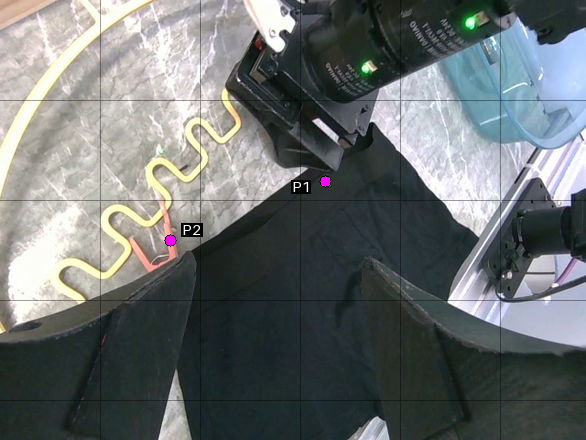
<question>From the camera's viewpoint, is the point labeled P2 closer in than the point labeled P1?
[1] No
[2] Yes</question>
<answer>[2]</answer>
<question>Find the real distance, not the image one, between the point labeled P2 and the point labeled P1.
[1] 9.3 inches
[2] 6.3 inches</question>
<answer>[2]</answer>
